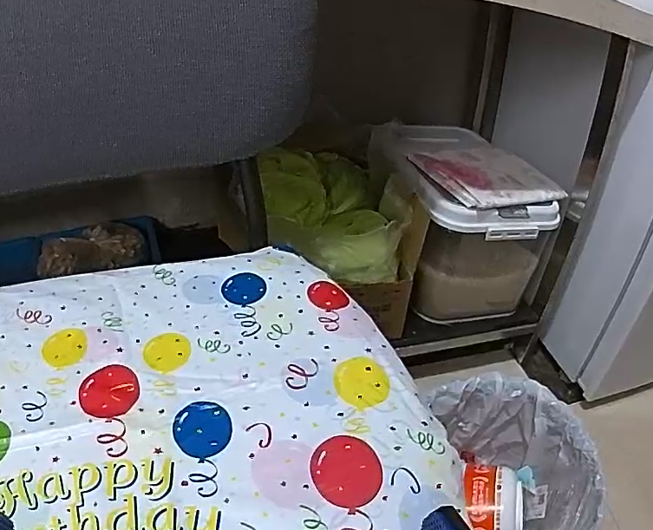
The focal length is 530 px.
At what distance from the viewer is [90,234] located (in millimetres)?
945

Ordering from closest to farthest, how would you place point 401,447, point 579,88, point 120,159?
1. point 401,447
2. point 120,159
3. point 579,88

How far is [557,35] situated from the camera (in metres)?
0.905

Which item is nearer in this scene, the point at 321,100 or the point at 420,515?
the point at 420,515

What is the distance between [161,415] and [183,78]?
11.00 inches

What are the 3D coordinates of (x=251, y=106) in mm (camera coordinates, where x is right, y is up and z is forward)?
(-61, 141, 456)

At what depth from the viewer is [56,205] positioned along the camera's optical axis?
96.9 cm

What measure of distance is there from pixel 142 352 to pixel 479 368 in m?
0.813

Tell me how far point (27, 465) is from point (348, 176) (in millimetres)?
773

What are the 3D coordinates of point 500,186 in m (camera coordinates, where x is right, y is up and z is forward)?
(0.297, 0.139, 0.870)

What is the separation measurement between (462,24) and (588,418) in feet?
2.721

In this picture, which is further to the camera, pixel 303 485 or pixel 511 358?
pixel 511 358

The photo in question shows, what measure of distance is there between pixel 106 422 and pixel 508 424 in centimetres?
52.9

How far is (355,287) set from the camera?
82.1cm

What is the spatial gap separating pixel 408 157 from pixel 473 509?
611 millimetres

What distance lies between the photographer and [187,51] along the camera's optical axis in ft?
1.371

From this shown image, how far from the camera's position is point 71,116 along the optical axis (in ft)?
1.347

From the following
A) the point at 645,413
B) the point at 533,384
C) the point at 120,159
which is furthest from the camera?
the point at 645,413

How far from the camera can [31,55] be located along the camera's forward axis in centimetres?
37.4

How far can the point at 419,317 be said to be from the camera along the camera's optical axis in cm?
95.9

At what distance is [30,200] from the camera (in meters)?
0.942

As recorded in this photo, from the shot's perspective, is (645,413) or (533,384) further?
(645,413)

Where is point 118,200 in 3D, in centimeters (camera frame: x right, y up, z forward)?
(-41.0, 13.9, 101.5)
